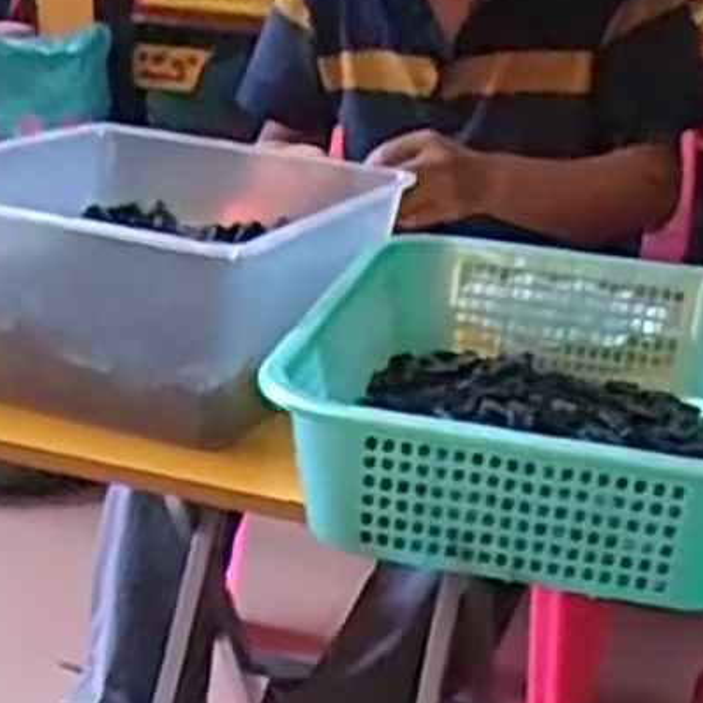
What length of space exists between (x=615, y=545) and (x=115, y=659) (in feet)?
2.079

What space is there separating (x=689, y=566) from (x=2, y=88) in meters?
1.438

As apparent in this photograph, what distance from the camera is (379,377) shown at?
942 millimetres

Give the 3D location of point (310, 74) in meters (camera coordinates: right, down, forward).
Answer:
(-0.044, -0.305, 1.517)

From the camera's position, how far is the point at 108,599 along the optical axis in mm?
1234

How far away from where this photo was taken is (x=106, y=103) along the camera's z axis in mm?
1905

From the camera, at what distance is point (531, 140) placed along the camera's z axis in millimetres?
1448

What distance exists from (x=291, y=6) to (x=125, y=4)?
23.44 inches

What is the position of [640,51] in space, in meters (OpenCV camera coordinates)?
(0.313, -0.324, 1.484)

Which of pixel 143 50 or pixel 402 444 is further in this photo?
pixel 143 50

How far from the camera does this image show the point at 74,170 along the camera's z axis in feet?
3.607

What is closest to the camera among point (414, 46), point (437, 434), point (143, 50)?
point (437, 434)

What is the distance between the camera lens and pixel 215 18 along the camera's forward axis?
6.107ft

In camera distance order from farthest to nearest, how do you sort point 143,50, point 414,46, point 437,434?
point 143,50 > point 414,46 > point 437,434

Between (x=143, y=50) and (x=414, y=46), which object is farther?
(x=143, y=50)

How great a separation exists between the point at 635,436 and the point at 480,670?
0.602m

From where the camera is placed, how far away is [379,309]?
104.3 cm

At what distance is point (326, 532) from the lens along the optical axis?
2.477 feet

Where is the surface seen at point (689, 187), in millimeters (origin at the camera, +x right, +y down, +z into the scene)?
(355, -172, 1432)

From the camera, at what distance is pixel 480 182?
1.236 m

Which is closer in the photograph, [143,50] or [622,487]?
[622,487]

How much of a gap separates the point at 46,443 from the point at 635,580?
384 millimetres

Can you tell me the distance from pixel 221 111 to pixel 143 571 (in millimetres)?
885
